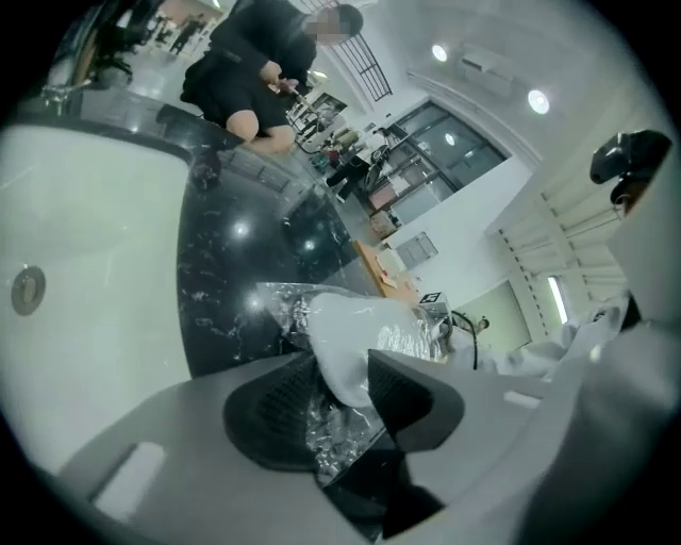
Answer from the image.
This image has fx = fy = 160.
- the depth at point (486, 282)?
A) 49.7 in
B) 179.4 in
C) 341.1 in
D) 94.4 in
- D
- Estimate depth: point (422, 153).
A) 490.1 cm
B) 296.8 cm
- B
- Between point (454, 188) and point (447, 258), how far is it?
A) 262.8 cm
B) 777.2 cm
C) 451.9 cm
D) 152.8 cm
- D
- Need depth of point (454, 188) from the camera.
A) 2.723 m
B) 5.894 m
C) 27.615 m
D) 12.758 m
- A
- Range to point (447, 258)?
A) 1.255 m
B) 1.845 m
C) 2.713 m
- C
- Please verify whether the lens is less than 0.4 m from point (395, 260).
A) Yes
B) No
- B
